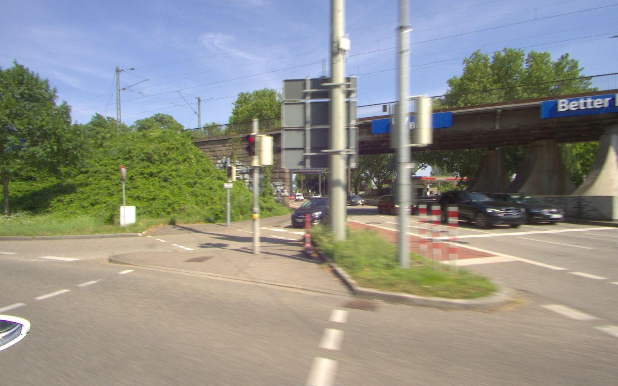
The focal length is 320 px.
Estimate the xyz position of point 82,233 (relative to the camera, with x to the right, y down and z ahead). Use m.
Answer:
(-9.60, 1.39, 13.39)

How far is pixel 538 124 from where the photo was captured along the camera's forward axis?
18.7m

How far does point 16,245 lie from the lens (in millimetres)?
10495

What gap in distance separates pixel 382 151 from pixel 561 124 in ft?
47.1

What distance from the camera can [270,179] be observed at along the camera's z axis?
25.9 m

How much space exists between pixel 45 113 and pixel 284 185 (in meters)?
15.1

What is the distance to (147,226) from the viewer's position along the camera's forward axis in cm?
1510

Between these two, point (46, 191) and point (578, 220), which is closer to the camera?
point (578, 220)

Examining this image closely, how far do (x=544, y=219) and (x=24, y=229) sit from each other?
74.3 ft

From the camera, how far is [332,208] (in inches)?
346

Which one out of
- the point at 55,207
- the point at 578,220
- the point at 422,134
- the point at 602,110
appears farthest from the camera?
the point at 55,207

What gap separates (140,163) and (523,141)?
98.6ft

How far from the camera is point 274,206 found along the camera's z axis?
21.8 m

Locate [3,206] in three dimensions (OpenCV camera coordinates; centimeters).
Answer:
(-2077, 51, 2145)

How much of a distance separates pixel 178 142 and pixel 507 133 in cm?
2503

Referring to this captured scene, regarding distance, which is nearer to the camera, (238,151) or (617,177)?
(617,177)

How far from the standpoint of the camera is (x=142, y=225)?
14771 mm

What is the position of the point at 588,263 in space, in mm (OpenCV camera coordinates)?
(5995, 1328, 6777)

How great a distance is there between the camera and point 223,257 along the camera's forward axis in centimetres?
794

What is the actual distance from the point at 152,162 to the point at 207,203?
7.39 metres

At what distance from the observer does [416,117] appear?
5776 mm

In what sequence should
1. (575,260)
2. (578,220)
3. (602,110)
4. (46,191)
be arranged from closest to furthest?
(575,260) → (578,220) → (602,110) → (46,191)

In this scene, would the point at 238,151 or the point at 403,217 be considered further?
the point at 238,151
